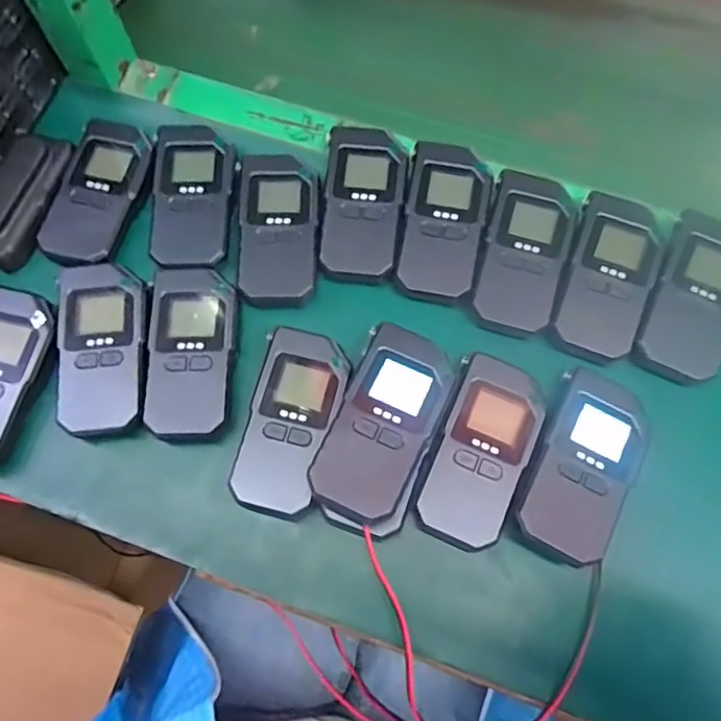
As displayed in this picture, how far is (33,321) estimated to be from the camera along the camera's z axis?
1.314 feet

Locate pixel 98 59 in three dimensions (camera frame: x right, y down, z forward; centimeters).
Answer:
(-19.6, -22.5, 45.5)

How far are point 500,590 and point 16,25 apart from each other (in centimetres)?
49.8

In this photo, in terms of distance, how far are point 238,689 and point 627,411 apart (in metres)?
0.353

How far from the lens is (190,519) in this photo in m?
0.383

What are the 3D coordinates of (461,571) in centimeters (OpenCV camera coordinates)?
(6.2, 12.8, 37.2)

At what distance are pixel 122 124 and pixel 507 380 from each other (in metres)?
0.341

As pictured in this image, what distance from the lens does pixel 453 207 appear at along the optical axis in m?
0.430

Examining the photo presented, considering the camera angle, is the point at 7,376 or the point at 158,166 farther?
the point at 158,166

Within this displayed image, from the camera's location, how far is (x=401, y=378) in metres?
0.400

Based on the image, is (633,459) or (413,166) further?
(413,166)

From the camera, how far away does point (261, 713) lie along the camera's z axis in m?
0.461

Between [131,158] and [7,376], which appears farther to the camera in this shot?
[131,158]

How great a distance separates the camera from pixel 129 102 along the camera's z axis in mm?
472

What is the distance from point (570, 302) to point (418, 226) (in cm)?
11.5

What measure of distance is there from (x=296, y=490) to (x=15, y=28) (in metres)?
0.376

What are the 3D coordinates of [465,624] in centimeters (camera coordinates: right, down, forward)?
(6.3, 15.8, 36.5)

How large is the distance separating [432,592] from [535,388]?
0.142 m

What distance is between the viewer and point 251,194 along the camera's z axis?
438mm

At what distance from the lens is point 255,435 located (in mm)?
381

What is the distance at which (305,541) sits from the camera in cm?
38.1
